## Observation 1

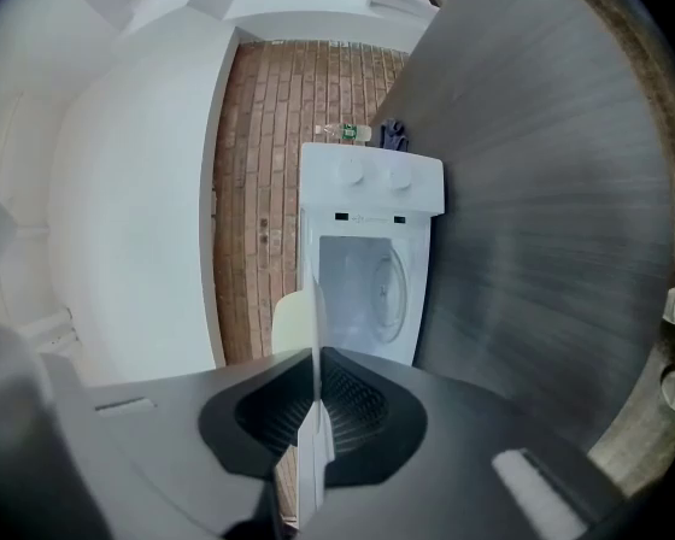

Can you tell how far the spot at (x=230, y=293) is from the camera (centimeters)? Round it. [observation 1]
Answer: Roughly 76 centimetres
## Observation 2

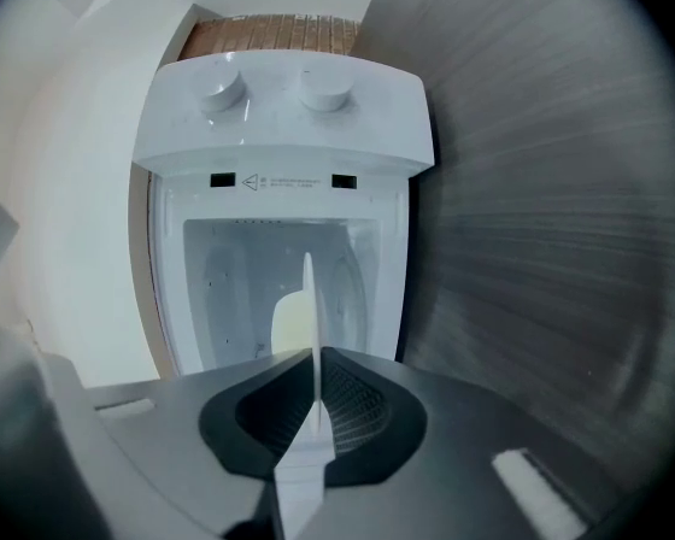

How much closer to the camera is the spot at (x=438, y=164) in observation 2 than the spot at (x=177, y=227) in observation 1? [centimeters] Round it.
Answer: 42 centimetres
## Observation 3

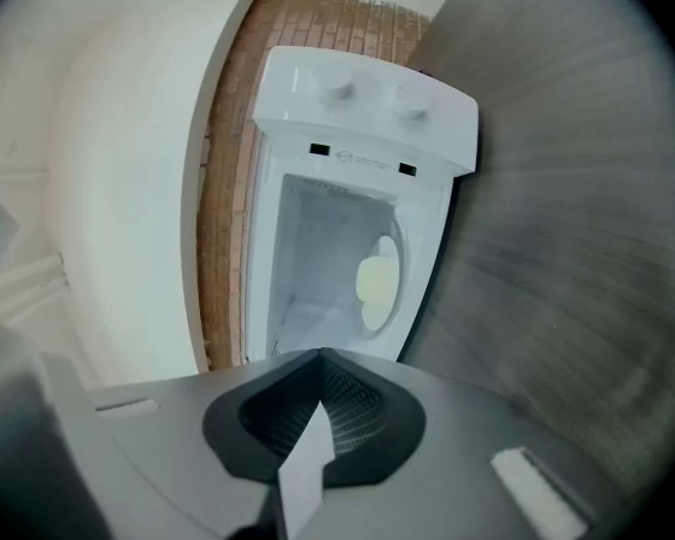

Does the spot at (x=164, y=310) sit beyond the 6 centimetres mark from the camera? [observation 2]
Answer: Yes
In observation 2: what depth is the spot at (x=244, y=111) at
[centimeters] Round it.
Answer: Roughly 9 centimetres
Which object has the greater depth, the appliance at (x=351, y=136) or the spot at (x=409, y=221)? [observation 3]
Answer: The spot at (x=409, y=221)
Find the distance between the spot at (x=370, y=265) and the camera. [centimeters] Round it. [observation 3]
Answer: Roughly 31 centimetres
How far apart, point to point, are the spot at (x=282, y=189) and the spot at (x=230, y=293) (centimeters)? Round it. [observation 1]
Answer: Roughly 53 centimetres
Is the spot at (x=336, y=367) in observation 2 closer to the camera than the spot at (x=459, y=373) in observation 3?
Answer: Yes
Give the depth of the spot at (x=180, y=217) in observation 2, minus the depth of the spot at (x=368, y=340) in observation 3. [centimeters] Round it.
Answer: -20 centimetres
